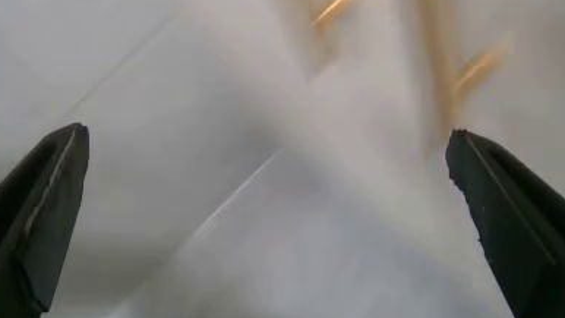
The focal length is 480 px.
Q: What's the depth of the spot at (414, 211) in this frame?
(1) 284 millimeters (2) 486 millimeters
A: (2) 486 millimeters
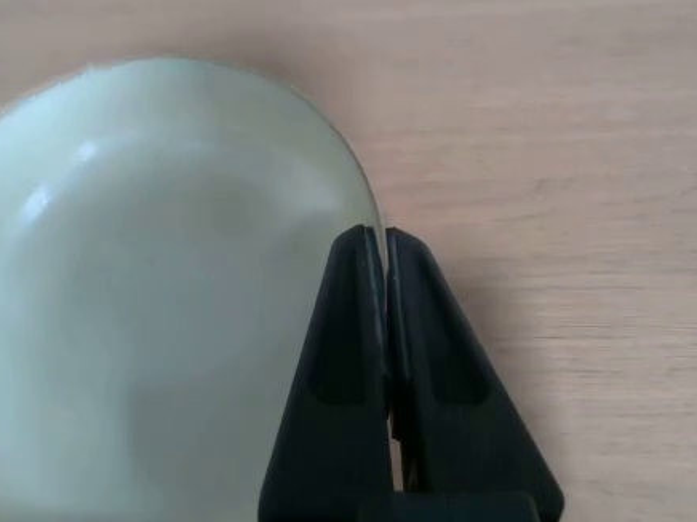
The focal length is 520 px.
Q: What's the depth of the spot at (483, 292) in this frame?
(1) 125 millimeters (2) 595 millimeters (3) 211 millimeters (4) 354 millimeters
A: (1) 125 millimeters
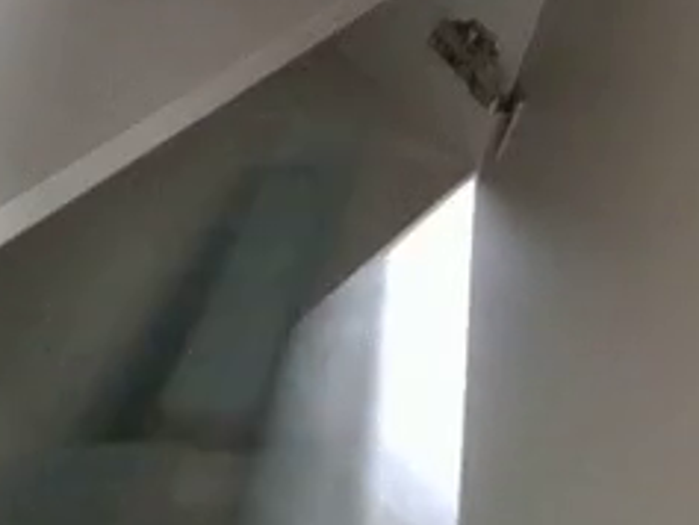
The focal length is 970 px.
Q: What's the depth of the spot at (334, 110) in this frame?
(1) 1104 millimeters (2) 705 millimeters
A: (2) 705 millimeters
